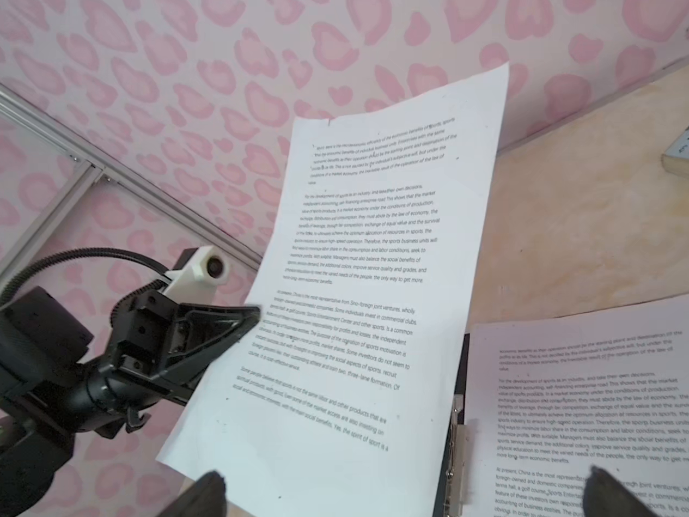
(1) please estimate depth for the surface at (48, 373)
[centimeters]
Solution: 33.3
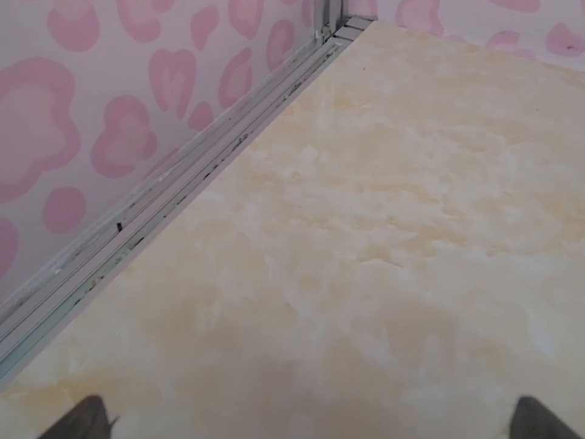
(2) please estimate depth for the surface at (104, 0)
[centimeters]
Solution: 27.1
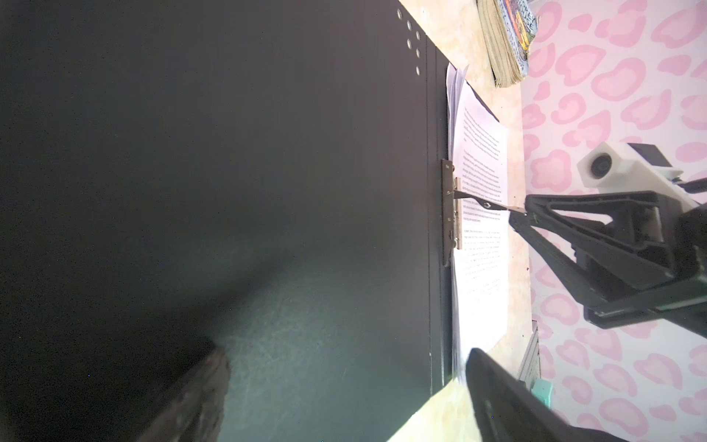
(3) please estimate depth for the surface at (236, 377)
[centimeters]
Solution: 10.3
